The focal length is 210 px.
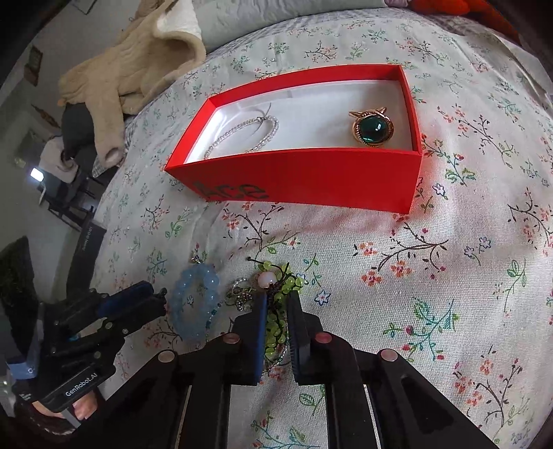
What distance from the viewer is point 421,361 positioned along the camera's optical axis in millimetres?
83

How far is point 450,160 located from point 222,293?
0.641 ft

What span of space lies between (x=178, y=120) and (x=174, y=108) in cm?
8.2

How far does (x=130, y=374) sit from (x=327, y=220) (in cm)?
26.6

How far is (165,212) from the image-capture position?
23.2 cm

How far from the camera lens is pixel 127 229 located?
0.252 m

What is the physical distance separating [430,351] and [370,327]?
0.040 m

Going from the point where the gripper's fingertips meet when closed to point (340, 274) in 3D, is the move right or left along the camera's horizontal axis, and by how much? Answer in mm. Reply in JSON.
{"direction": "right", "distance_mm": 36}

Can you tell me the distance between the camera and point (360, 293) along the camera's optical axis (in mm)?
112

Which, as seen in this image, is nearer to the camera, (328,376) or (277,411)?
(328,376)

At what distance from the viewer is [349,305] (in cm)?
11.2

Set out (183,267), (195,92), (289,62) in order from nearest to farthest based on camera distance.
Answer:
(183,267) < (289,62) < (195,92)

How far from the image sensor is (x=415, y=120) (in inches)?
2.85

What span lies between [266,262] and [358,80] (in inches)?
5.86

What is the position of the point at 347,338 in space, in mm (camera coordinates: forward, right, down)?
(107, 39, 53)

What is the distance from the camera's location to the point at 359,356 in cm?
7.0

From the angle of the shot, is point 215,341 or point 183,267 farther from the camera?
point 183,267

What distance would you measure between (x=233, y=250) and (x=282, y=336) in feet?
0.240

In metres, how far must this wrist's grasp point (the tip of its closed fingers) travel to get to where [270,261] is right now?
0.027

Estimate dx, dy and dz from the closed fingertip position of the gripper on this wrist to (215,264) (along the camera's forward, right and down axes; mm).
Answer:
(36, -51, -20)

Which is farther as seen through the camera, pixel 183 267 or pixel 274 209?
pixel 183 267

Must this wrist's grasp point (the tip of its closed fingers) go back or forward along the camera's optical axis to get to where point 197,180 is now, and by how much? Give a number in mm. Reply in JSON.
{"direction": "forward", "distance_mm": 27}

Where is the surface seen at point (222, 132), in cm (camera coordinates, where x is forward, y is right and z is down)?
(17.1, -5.1, -10.1)

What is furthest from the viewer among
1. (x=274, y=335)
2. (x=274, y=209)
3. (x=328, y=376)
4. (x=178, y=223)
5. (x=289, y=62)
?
(x=289, y=62)

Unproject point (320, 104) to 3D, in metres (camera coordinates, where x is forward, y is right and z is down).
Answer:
(0.128, 0.031, -0.100)

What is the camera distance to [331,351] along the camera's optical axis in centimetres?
6.9

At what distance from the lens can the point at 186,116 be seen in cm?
35.8
